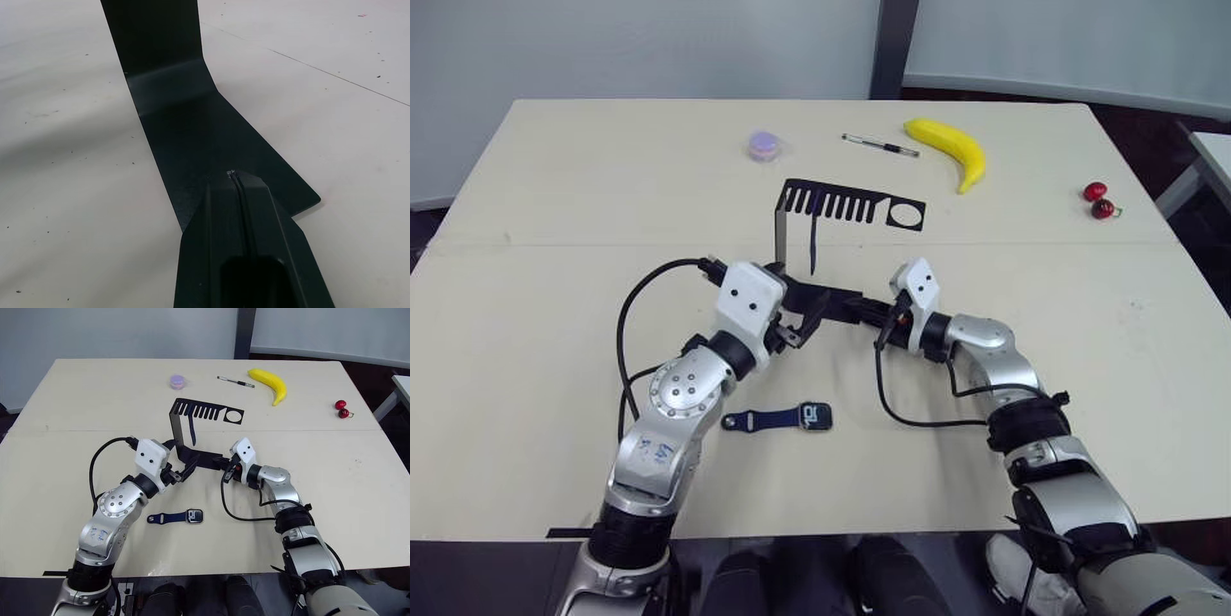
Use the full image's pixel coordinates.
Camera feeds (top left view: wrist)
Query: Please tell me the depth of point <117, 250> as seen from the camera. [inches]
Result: 3.8 inches
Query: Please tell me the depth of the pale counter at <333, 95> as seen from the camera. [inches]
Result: 6.4 inches
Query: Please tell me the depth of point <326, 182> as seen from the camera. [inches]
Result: 4.5 inches
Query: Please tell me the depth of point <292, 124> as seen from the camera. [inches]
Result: 5.7 inches
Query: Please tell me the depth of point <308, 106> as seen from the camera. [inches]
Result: 6.1 inches
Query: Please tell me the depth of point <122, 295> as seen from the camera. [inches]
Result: 3.3 inches
